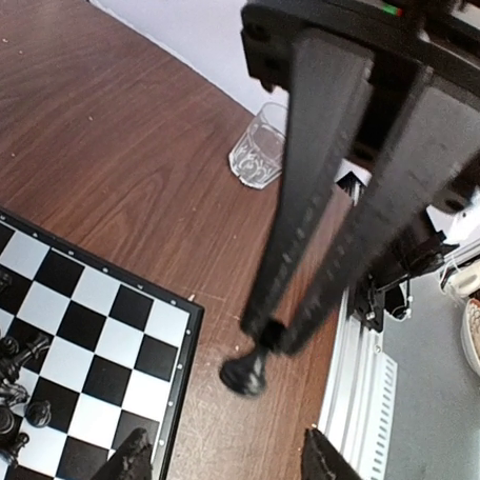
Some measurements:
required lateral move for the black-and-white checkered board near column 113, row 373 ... Left
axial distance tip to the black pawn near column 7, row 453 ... 4.1 centimetres
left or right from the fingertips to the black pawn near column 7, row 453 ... Left
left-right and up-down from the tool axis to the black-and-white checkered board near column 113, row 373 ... Left 8.4 centimetres, down 8.7 centimetres
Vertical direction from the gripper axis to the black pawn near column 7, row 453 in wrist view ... Down
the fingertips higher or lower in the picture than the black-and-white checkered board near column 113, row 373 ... Lower
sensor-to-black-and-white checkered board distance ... 24.3 centimetres
